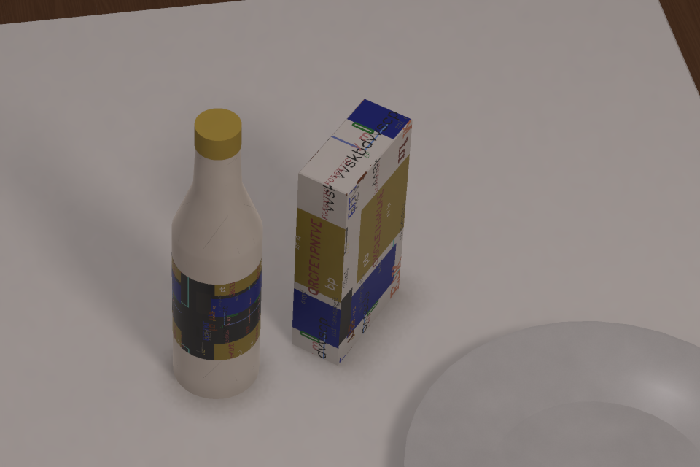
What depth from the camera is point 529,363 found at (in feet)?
5.894

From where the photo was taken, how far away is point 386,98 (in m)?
2.001

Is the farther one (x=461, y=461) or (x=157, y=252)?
(x=157, y=252)

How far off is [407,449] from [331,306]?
115 mm

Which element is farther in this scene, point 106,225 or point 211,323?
point 106,225

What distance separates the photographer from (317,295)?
1.770 metres

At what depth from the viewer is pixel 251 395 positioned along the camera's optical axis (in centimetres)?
178.6

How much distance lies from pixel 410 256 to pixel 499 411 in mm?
163

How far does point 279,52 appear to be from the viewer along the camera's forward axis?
203.2cm

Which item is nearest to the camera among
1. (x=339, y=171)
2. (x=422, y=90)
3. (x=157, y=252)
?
(x=339, y=171)

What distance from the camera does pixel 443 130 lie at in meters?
1.978

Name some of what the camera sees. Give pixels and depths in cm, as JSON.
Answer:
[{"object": "box", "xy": [350, 230], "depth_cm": 171.9}]

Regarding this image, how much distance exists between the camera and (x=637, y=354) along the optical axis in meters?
1.804

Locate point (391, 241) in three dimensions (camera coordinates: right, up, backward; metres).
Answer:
(0.029, -0.005, -1.802)

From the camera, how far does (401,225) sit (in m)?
1.808

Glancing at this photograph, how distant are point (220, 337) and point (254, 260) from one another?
0.066 metres

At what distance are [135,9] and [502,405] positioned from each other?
1809 mm

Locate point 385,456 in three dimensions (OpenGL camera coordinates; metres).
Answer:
(0.024, -0.150, -1.753)
